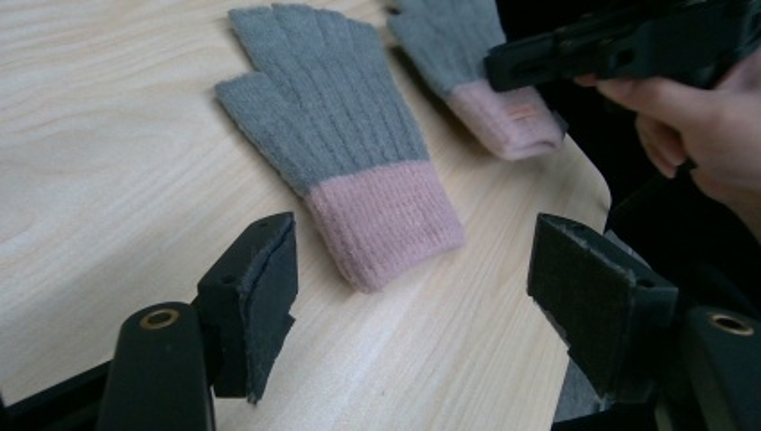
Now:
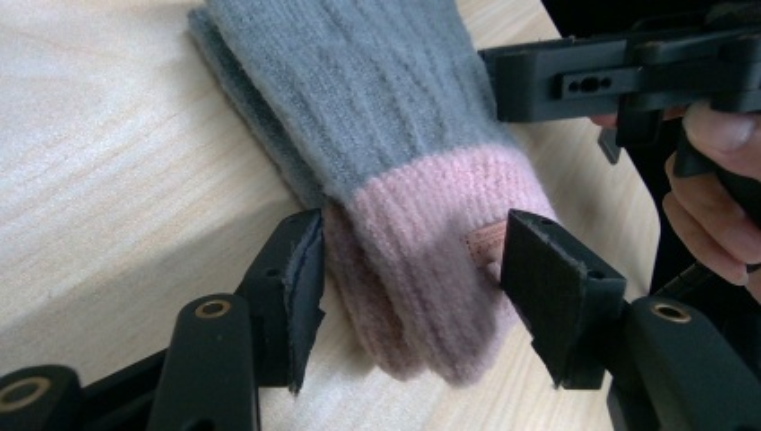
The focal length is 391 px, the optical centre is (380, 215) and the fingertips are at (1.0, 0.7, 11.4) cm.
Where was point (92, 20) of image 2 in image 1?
[164, 101]
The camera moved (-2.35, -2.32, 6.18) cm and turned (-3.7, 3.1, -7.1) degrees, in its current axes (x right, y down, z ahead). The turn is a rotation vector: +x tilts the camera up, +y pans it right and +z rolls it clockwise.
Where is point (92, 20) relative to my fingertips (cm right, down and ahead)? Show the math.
Match in image 1: (164, 101)
Lens distortion: small
Without the rotation = (164, 101) rotated by (3.7, -3.1, 7.1) degrees = (148, 40)
Shift in x = 148 - 92 = 56 px
Pixels from centre = 148 - 380 = -232 px
Depth = (focal length * move right - pixels from centre * move ahead) / shift = (391 * (-2.35) - (-232) * 6.18) / 56 = (-918.85 - (-1433.76)) / 56 = 514.91 / 56 = 9.2 cm
Right of the camera = (x - centre x) * depth / focal length = (92 - 380) * 9.2 / 391 = -6.8 cm
Down from the camera = (y - centre y) * depth / focal length = (20 - 215) * 9.2 / 391 = -4.6 cm
From the fingertips = (right, down, depth) - fingertips = (-6.8, -4.6, 9.2) - (1.0, 0.7, 11.4) = (-7.8, -5.3, -2.2) cm
Between the fingers? no
